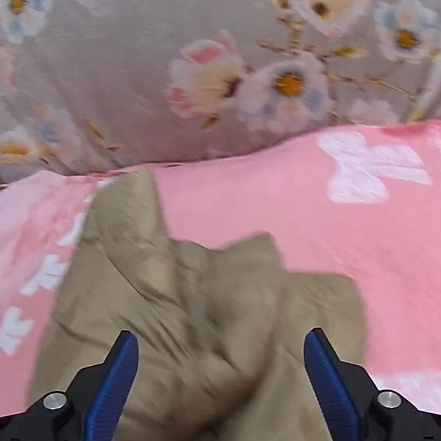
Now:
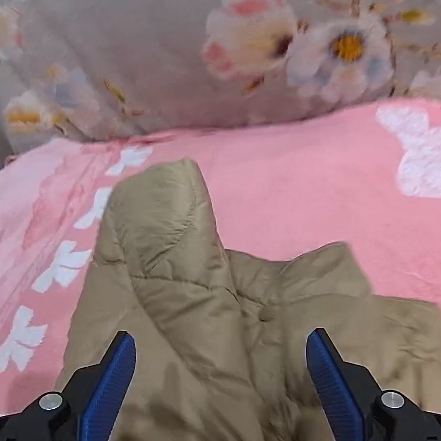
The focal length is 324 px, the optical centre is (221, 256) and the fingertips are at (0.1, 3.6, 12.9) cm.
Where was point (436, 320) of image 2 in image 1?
[350, 289]
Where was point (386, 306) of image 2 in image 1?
[302, 278]
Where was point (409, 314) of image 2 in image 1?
[322, 283]
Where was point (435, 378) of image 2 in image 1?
[343, 330]
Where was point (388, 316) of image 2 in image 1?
[304, 284]
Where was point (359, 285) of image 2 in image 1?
[277, 262]
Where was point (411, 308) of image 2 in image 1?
[325, 280]
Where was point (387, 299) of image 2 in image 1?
[303, 274]
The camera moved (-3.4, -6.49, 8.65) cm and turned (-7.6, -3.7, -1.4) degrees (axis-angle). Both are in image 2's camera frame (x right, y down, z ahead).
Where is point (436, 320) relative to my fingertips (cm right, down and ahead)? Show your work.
Match in image 1: (350, 289)
Lens distortion: too large to triangulate
Depth by eye ≈ 24.5 cm
Right of the camera ≈ 19.7 cm
Down from the camera ≈ 5.9 cm
From the fingertips = (right, down, depth) − fingertips = (19.7, 5.9, 24.5) − (0.1, 3.6, 12.9) = (19.6, 2.3, 11.6) cm
Between the fingers? no
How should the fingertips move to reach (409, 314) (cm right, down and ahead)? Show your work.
Match in image 1: (322, 283)
Lens distortion: too large to triangulate
Depth by eye ≈ 23.5 cm
Right of the camera ≈ 15.6 cm
Down from the camera ≈ 4.9 cm
From the fingertips = (right, down, depth) − fingertips = (15.6, 4.9, 23.5) − (0.1, 3.6, 12.9) = (15.5, 1.3, 10.6) cm
Between the fingers? no
